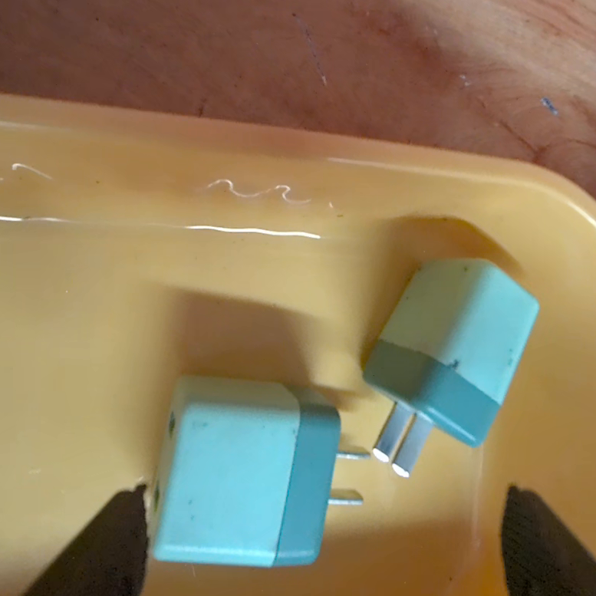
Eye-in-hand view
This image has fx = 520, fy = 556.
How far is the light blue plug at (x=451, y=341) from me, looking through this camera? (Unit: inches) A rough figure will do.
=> around 6 in
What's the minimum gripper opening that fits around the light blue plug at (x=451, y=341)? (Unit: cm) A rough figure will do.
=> around 4 cm
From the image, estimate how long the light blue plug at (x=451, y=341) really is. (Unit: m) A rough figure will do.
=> around 0.06 m
